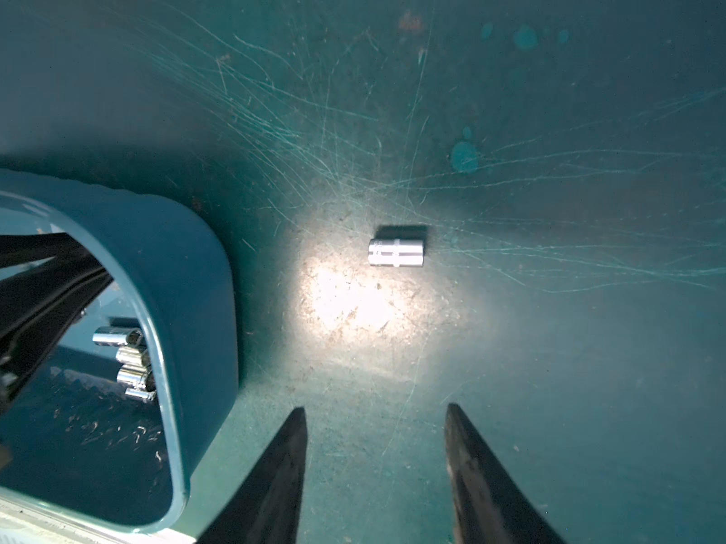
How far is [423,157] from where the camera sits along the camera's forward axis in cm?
13.6

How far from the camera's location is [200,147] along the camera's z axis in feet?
0.509

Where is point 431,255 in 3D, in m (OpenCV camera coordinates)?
(0.034, -0.008, 0.150)

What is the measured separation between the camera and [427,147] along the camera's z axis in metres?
0.134

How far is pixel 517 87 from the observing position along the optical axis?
0.395ft

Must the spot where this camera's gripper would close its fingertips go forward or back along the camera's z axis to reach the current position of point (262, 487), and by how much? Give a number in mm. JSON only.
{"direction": "back", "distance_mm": 24}

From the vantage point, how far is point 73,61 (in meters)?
0.153

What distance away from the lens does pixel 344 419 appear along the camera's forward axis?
0.196 metres

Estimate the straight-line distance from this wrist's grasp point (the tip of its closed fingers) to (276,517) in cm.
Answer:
3.4

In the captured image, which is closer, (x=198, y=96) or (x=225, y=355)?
(x=198, y=96)

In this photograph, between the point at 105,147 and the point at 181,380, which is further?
the point at 105,147

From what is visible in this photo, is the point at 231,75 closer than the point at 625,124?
No

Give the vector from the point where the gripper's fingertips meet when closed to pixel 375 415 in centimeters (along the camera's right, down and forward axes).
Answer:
(0.1, 3.4, 9.5)

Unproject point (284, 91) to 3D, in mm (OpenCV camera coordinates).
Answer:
(-36, -77, 139)

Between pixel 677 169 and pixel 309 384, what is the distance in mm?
203

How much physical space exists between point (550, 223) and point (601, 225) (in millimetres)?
21

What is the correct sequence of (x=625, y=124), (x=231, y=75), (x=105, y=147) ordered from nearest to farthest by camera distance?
(x=625, y=124) < (x=231, y=75) < (x=105, y=147)

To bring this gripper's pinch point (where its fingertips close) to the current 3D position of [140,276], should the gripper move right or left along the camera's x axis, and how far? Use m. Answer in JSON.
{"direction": "left", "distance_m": 0.088}

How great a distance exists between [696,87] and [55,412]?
36.8 cm

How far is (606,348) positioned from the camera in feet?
0.486

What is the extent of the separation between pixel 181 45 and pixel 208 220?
77 mm

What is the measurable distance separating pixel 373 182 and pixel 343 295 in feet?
0.192

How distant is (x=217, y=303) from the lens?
0.509 ft

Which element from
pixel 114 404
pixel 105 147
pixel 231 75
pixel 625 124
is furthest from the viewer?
pixel 114 404

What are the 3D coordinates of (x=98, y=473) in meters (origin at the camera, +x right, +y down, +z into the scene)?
(-0.151, 0.107, 0.179)

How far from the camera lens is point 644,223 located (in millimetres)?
127

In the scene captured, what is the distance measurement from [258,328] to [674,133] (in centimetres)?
21.3
